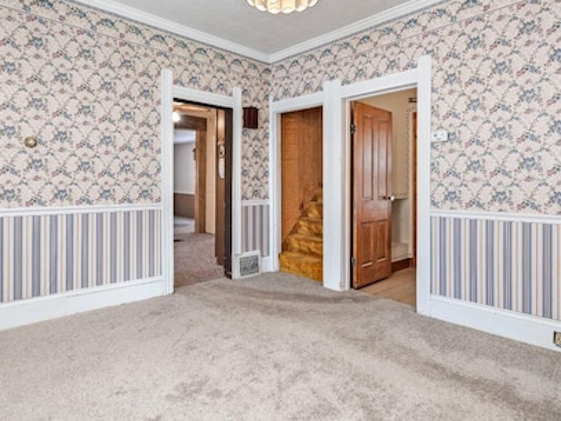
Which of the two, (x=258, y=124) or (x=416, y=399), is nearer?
(x=416, y=399)

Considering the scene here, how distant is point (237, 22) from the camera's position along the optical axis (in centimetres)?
368

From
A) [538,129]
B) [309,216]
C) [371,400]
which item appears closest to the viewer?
[371,400]

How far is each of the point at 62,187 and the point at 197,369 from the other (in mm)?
2039

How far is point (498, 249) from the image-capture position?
2.93 metres

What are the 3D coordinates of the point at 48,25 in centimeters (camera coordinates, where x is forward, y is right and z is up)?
(300, -197, 158)

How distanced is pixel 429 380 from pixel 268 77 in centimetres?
389

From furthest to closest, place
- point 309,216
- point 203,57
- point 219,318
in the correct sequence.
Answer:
point 309,216
point 203,57
point 219,318

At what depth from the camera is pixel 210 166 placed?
8.12 metres

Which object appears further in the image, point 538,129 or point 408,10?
point 408,10

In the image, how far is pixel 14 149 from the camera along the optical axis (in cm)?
289

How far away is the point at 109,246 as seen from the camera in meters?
3.48

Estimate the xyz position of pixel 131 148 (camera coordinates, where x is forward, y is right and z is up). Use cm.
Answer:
(354, -148, 62)

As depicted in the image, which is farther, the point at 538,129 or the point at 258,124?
the point at 258,124

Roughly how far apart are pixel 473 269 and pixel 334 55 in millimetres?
2609

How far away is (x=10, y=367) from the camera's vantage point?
7.57ft

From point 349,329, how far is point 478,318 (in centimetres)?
107

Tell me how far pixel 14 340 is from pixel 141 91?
238cm

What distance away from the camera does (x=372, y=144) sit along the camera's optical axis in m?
4.28

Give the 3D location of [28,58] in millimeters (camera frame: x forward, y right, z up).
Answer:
(2912, -2082, 1256)

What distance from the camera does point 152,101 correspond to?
3.64 metres

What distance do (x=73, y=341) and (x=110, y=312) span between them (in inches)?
24.2

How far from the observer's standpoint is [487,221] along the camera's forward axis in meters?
2.97
